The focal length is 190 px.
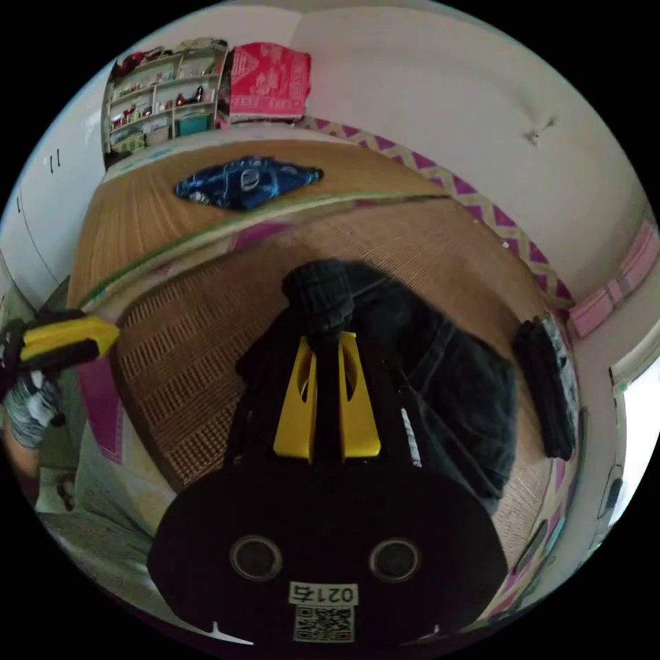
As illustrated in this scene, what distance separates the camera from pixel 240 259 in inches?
13.87

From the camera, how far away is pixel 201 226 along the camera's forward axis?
0.36 m

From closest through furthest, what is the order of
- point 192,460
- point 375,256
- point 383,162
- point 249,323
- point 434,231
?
point 192,460
point 249,323
point 375,256
point 434,231
point 383,162

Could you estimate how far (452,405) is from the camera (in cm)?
29.3

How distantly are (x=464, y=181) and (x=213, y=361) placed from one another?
2.29 m

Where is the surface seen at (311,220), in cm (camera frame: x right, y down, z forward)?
(-5.9, -31.1, 47.6)

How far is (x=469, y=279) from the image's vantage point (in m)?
0.59

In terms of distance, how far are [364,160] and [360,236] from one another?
118.2 centimetres

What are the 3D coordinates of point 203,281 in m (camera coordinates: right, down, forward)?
(-0.238, -0.101, 0.310)

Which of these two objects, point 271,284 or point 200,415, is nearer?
point 200,415

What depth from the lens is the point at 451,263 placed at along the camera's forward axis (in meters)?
0.60

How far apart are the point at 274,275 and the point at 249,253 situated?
0.269ft

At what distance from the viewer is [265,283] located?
342 millimetres

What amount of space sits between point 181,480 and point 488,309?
2.839ft

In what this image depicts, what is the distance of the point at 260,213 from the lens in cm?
43.2

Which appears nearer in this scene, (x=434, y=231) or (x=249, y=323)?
(x=249, y=323)

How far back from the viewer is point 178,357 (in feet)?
0.80

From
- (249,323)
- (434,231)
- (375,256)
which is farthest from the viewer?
(434,231)

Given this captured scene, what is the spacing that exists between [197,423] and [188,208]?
21.23 inches

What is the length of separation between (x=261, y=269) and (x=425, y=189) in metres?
1.48

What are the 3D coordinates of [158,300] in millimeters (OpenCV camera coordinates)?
(-315, -65, 268)

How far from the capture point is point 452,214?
100.8 centimetres

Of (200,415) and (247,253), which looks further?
(247,253)
